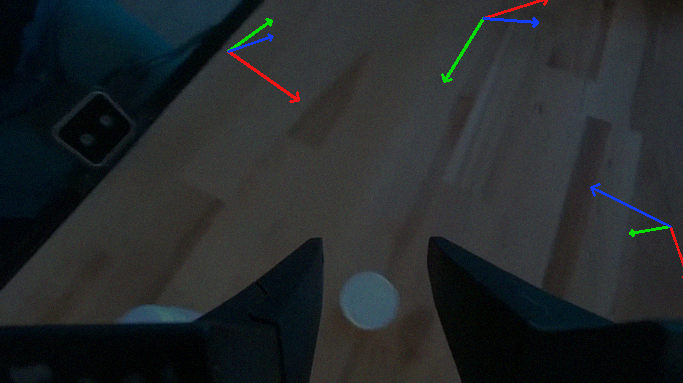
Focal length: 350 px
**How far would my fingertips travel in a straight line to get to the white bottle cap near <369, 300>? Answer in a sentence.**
From the end effector fingertips to the white bottle cap near <369, 300> it is 64 millimetres.

